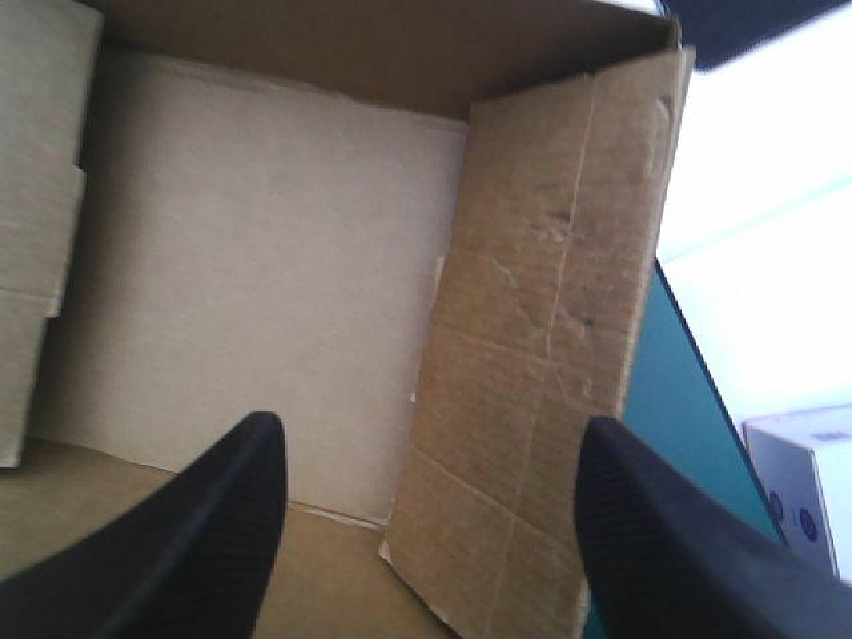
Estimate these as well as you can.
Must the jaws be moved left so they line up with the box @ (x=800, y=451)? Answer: nope
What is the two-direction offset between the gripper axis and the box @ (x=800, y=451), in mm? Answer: 189 mm right / 124 mm down
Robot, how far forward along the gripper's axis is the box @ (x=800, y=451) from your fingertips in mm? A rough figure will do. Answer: approximately 184 mm
